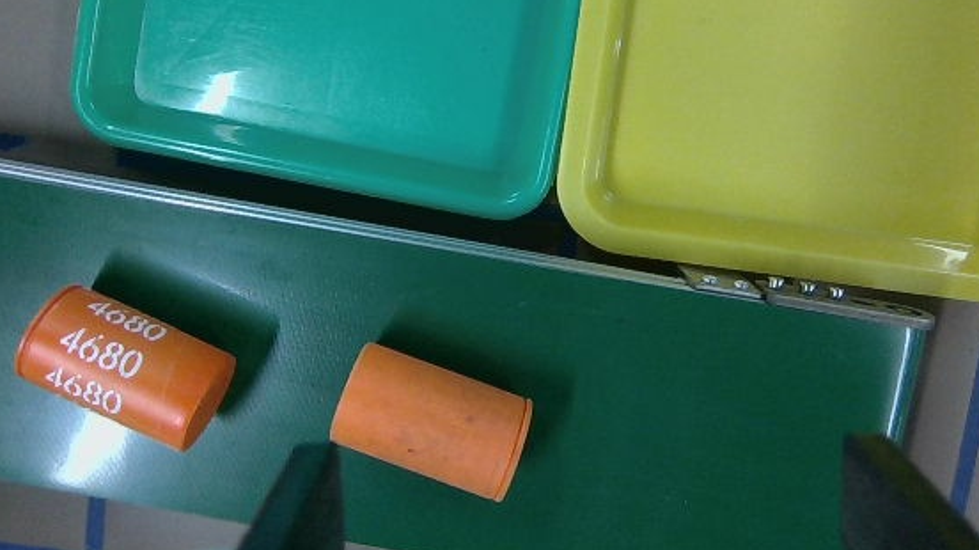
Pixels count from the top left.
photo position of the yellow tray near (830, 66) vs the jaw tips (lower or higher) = higher
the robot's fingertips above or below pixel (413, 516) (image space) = above
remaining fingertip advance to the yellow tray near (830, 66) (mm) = 284
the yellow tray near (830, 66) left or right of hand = right
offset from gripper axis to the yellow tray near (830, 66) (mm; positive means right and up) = (148, 76)
